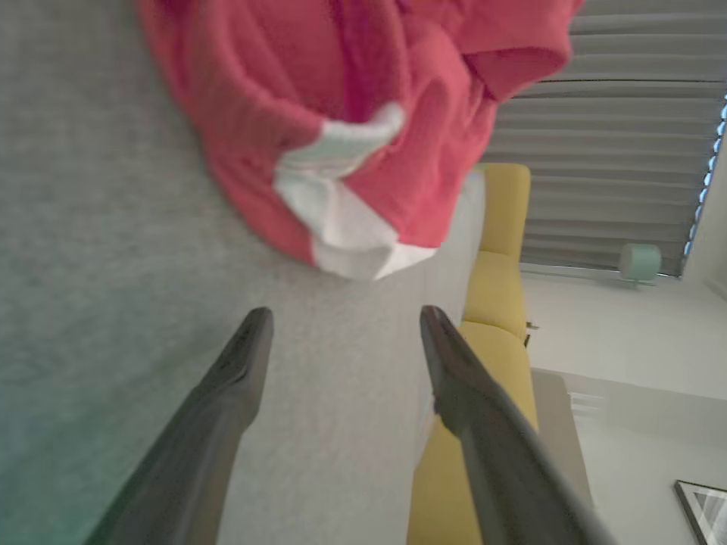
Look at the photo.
Input: I want the one farther from the camera, the point at (x=696, y=71) or the point at (x=388, y=162).
(1) the point at (x=696, y=71) (2) the point at (x=388, y=162)
Output: (1) the point at (x=696, y=71)
Input: Less than 8 m from the camera: is that where the point at (x=585, y=113) is?
(1) No (2) Yes
Output: (2) Yes
Input: How much is the distance from the point at (x=388, y=162) to the point at (x=150, y=350)?
(1) 0.03 m (2) 0.08 m (3) 0.05 m (4) 0.02 m
Output: (2) 0.08 m
Input: Looking at this photo, would you say the point at (x=150, y=350) is nearer to the camera than the point at (x=520, y=315)?
(1) No (2) Yes
Output: (2) Yes
Input: How much is the distance from the point at (x=585, y=113) to the point at (x=696, y=71)?
(1) 0.78 m (2) 1.69 m (3) 1.15 m (4) 0.53 m
Output: (1) 0.78 m
Input: What depth does the camera see the point at (x=658, y=114) at?
(1) 1.72 m (2) 3.01 m
Output: (2) 3.01 m
Input: depth of the point at (x=634, y=412)
(1) 2.88 m (2) 1.86 m
Output: (2) 1.86 m
Input: How much is the distance from the point at (x=658, y=114) to the point at (x=520, y=315)?
(1) 2.38 m (2) 4.30 m
Output: (1) 2.38 m
